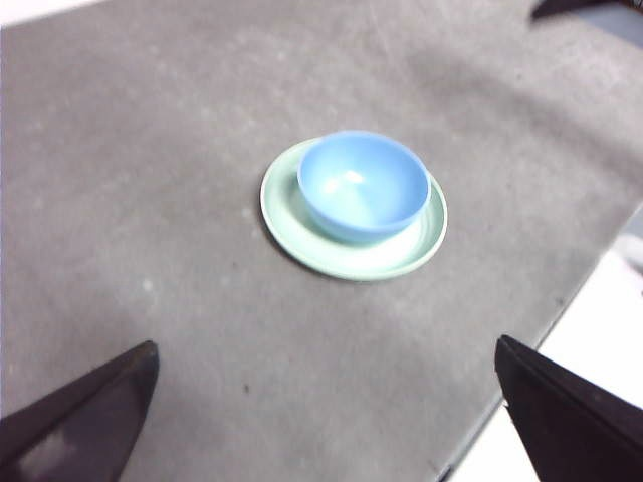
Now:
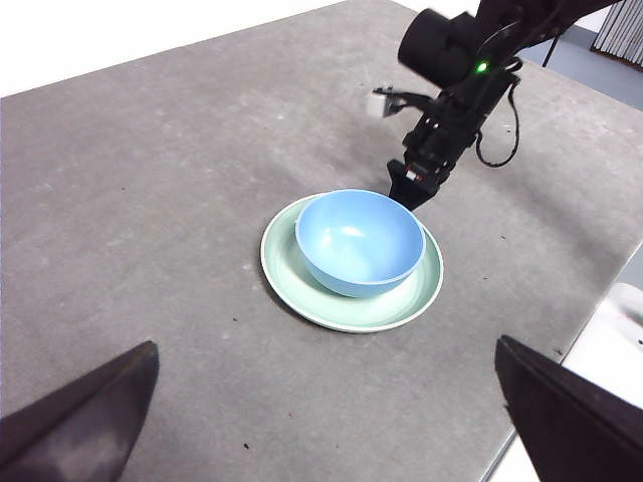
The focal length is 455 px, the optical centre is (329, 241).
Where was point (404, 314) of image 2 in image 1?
[406, 263]
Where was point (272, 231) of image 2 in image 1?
[273, 175]
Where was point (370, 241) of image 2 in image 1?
[373, 189]
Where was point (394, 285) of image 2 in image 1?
[396, 233]
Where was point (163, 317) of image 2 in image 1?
[161, 262]
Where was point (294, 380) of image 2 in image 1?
[295, 325]
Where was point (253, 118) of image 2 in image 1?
[252, 58]
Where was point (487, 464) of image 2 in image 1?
[484, 409]
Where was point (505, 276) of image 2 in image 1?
[510, 226]
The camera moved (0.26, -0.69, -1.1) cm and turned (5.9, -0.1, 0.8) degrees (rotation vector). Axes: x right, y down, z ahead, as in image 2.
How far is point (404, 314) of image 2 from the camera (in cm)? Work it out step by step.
Same point in image 1: (406, 263)
Lens distortion: small
Without the rotation = (406, 263) rotated by (-5.9, 0.1, -0.8) degrees = (408, 309)
Disparity in y = 309 - 314 = -5 px, too small to triangulate
Depth by eye ≈ 47.7 cm
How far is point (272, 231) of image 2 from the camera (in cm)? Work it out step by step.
Same point in image 1: (273, 175)
Lens distortion: small
Without the rotation = (273, 175) rotated by (-5.9, 0.1, -0.8) degrees = (274, 223)
Disparity in y = 223 - 231 = -8 px, too small to triangulate
Depth by eye ≈ 51.8 cm
